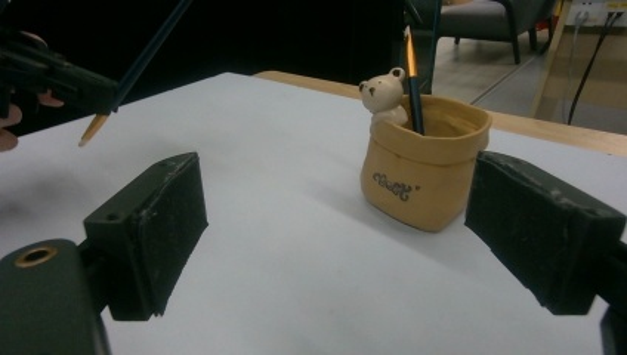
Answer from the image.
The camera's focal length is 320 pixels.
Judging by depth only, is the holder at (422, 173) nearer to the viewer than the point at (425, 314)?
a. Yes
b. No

b. No

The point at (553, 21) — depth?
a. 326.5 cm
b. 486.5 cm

a. 326.5 cm

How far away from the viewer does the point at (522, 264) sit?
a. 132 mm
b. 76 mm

b. 76 mm

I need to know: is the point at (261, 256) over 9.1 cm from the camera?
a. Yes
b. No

a. Yes

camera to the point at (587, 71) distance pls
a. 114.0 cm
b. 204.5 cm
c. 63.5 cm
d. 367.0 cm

a. 114.0 cm

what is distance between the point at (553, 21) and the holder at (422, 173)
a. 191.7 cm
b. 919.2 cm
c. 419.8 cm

c. 419.8 cm

